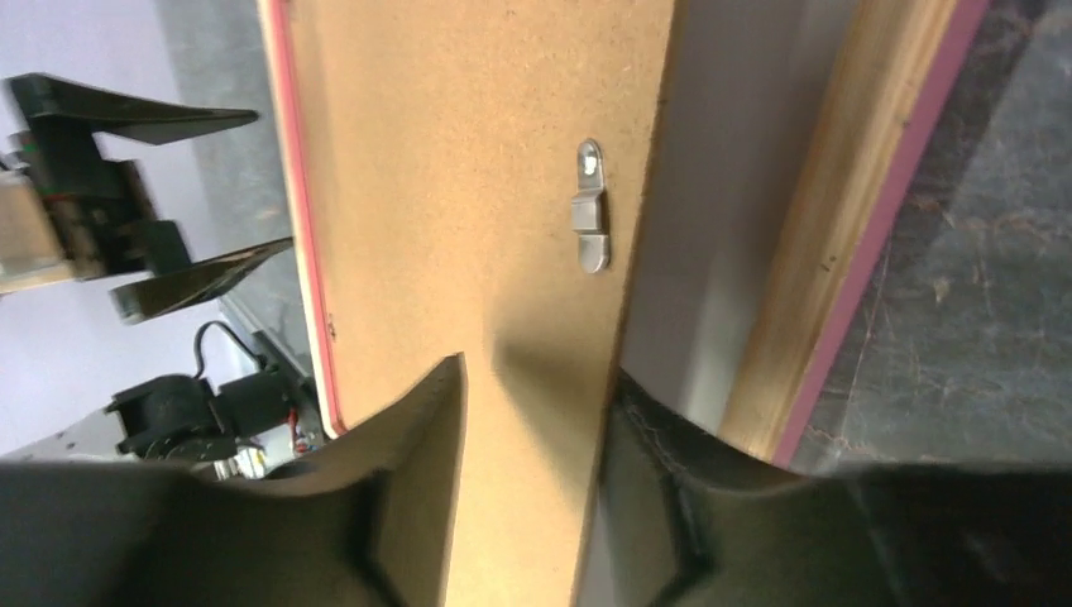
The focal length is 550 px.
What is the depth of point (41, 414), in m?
0.713
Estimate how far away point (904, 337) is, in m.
0.123
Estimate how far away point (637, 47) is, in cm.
8.8
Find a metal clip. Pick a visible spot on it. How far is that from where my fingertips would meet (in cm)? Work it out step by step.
Where the fingertips would meet: at (527, 367), depth ≈ 15.0 cm
Metal clip: at (589, 214), depth ≈ 10.3 cm
Forward = object depth − fingertip depth = 10.3 − 15.0 = -4.7 cm
Right of the fingertips ≈ 1.2 cm
Down from the fingertips ≈ -3.4 cm
Distance = √(forward² + right² + down²) = √((-4.7)² + 1.2² + (-3.4)²) = 5.9 cm
